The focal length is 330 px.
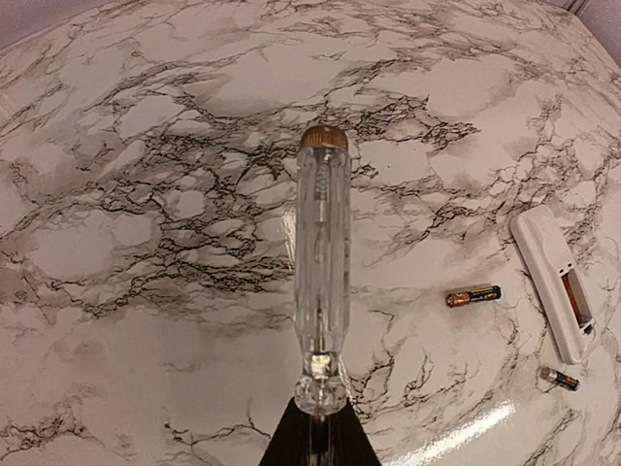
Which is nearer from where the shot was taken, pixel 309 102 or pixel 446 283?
pixel 446 283

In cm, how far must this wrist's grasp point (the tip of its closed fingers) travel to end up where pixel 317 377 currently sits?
1.4

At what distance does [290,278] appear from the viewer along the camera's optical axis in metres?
0.203

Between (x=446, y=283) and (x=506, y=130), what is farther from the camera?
(x=506, y=130)

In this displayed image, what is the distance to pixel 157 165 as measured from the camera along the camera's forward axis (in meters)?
0.220

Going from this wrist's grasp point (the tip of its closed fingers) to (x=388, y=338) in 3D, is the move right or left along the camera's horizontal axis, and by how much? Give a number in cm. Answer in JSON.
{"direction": "right", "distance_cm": 4.4}

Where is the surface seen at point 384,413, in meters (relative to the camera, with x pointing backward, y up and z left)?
(-0.180, -0.107, -0.042)

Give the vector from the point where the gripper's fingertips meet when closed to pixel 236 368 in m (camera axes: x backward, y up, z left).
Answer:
(-0.088, -0.023, 0.049)

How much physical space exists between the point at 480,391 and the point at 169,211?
24.8 centimetres

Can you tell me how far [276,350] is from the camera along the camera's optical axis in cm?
18.7

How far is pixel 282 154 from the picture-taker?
23.3 cm

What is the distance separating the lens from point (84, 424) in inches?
6.05

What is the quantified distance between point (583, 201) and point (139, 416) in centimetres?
42.4

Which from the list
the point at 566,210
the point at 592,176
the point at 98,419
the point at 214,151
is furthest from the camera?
the point at 592,176

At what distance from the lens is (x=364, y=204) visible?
0.226 meters

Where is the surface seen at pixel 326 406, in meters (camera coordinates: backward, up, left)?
(-0.081, -0.045, -0.003)

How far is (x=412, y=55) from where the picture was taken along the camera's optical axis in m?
0.292

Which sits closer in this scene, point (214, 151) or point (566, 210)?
point (214, 151)

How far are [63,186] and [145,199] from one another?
82mm

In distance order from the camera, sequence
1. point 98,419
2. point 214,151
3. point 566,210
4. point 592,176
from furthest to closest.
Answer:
point 592,176 > point 566,210 > point 214,151 > point 98,419

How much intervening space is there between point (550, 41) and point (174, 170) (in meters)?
0.579

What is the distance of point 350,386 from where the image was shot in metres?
0.184

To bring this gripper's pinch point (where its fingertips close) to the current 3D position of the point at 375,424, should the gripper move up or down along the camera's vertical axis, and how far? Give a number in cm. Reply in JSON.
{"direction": "down", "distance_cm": 6.0}

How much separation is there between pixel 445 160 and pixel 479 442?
216mm

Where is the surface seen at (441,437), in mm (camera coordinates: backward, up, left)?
(-177, -129, -82)

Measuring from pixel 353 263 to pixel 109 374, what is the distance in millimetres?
176

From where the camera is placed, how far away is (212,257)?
0.202 metres
